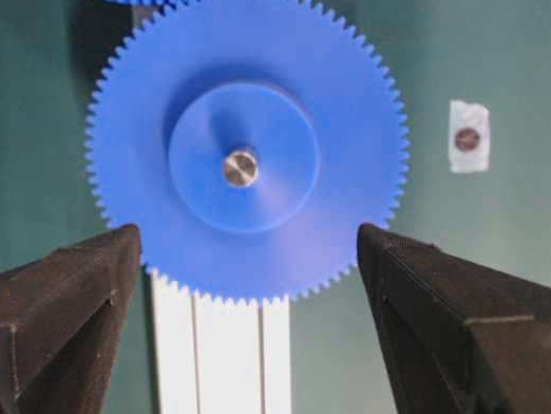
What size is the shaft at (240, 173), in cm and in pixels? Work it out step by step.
True size ≈ 1.3 cm
Opposite edges: (235, 150), (244, 186)
Size in the image = sqrt((244 - 235)^2 + (186 - 150)^2) = 37 px
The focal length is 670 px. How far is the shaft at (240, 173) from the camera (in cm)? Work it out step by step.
Depth = focal length * true size / size in the image = 670 * 1.3 / 37 = 23.5 cm
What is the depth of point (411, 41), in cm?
29.3
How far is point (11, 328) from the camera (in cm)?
9.9
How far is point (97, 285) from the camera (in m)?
0.13
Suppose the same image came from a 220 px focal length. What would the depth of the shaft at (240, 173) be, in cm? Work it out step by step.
Depth = focal length * true size / size in the image = 220 * 1.3 / 37 = 7.7 cm
